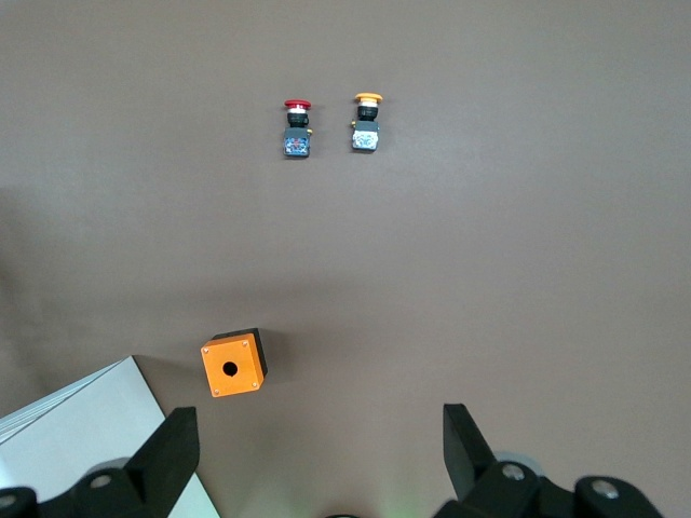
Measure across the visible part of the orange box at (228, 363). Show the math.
Real span ≈ 8.6 cm
Edges: (205, 369), (264, 356)
Apparent span = sqrt((264 - 205)^2 + (369 - 356)^2) = 60 px
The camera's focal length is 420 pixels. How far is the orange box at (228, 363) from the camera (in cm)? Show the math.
Depth = focal length * real span / apparent span = 420 * 8.6 / 60 = 60.2 cm
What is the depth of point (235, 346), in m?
0.599
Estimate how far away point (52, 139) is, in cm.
62.3
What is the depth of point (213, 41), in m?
0.605
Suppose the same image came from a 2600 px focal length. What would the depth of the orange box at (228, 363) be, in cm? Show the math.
Depth = focal length * real span / apparent span = 2600 * 8.6 / 60 = 372.7 cm
